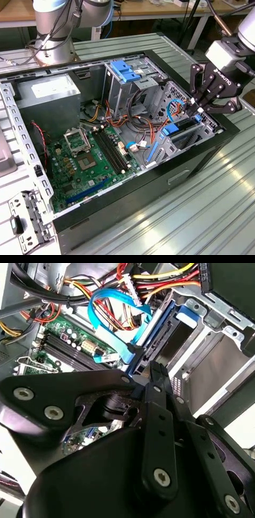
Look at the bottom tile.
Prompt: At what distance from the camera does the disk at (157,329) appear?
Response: 0.174 m

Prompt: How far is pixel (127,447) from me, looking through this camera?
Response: 0.080 m

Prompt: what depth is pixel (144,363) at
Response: 0.188 m

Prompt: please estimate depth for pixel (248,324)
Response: 0.138 m

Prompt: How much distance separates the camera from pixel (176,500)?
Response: 0.067 m

